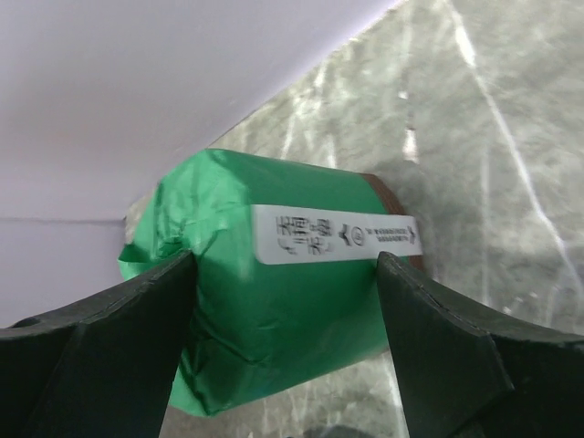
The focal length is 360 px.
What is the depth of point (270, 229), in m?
0.123
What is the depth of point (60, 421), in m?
0.068
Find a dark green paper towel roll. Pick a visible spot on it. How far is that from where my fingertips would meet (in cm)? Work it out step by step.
Where the fingertips would meet: at (286, 261), depth ≈ 14.9 cm
Dark green paper towel roll: at (284, 302), depth ≈ 11.9 cm
Forward = object depth - fingertip depth = 11.9 - 14.9 = -3.0 cm
Right of the fingertips ≈ 0.0 cm
Down from the fingertips ≈ 1.0 cm
Total distance = √(forward² + right² + down²) = √((-3.0)² + 0.0² + 1.0²) = 3.2 cm
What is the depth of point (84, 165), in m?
0.408
